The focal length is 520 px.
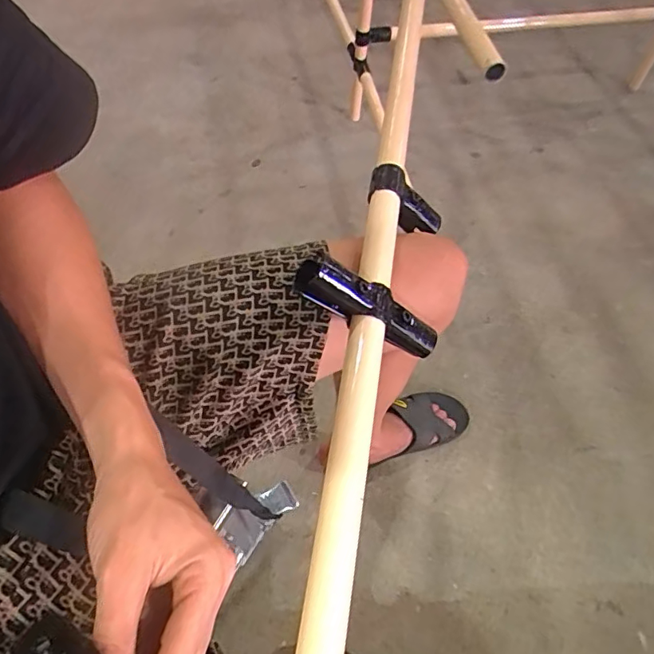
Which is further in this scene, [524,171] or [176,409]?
[524,171]

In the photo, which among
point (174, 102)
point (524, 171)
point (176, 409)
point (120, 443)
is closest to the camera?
point (120, 443)

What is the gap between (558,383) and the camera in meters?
0.977

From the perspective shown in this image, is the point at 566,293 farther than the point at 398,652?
Yes

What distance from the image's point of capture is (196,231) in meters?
1.153

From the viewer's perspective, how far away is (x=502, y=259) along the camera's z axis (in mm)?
1140

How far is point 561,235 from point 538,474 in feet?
1.810

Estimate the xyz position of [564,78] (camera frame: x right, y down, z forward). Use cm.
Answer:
(75.0, -78.5, 164.5)

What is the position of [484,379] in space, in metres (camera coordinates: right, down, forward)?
(0.292, 0.097, 0.964)

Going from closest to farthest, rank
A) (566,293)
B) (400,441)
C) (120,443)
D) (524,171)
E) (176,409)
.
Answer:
(120,443) → (176,409) → (400,441) → (566,293) → (524,171)

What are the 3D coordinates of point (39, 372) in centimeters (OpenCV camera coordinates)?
(-19.0, 3.0, 34.3)

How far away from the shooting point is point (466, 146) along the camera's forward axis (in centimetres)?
127.1

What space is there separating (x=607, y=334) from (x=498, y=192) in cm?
39.7

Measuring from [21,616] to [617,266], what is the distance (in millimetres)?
1185

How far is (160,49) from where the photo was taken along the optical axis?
1.524 meters

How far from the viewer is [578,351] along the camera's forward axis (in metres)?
1.013

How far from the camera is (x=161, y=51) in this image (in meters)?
1.523

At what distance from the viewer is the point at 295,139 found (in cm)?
122.4

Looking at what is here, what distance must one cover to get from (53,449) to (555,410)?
85.2cm

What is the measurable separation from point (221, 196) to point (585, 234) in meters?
0.813

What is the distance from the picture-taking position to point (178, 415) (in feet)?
1.405

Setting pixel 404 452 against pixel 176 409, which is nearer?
pixel 176 409

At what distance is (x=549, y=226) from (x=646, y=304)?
0.256m
